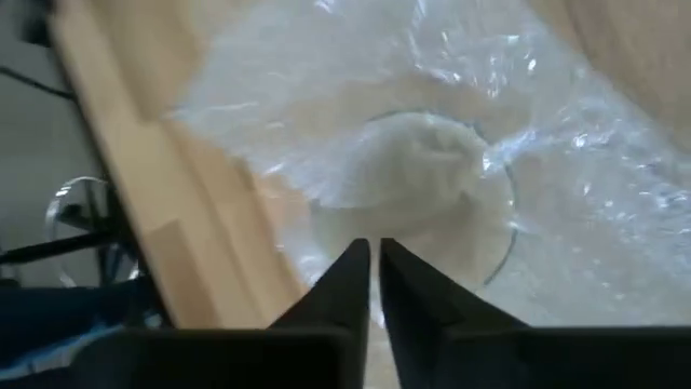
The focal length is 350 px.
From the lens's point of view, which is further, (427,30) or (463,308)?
(427,30)

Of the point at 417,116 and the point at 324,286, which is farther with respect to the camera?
the point at 417,116

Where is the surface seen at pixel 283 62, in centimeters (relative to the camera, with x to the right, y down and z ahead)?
(-4.6, -10.5, 27.3)

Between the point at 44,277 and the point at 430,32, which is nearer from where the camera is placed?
the point at 430,32

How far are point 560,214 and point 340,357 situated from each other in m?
0.23

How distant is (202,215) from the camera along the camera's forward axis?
313 mm

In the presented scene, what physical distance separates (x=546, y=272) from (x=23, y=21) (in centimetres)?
52.2

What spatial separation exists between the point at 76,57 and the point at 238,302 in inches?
11.31

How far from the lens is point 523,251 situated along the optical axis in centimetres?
23.2

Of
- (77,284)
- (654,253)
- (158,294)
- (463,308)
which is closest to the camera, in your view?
(463,308)

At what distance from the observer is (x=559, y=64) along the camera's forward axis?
215 mm

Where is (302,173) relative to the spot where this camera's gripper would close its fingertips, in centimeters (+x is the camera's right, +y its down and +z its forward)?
(-4.2, -3.6, 16.8)

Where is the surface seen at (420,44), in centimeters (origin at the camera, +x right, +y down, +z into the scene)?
(5.4, -10.4, 24.0)

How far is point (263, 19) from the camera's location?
275 mm

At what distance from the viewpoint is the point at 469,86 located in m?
0.23

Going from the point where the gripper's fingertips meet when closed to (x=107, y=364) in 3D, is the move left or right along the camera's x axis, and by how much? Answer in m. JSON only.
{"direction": "left", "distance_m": 0.034}

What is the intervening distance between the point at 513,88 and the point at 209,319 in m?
0.31

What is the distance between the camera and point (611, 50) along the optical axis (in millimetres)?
206

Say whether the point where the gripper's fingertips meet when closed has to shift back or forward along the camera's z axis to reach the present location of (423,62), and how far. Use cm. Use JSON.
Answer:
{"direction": "forward", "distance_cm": 13.1}

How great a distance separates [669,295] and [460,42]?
0.20 meters

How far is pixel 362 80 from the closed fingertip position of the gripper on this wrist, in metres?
0.18

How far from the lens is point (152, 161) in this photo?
1.066 ft

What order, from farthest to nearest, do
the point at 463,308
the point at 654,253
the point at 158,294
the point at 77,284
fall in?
the point at 77,284
the point at 158,294
the point at 654,253
the point at 463,308

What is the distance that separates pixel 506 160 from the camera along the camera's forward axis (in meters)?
0.23

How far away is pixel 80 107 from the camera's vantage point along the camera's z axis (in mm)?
346

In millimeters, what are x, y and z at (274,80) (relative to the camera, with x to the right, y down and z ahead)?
(-54, -92, 277)

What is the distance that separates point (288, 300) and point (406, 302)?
235mm
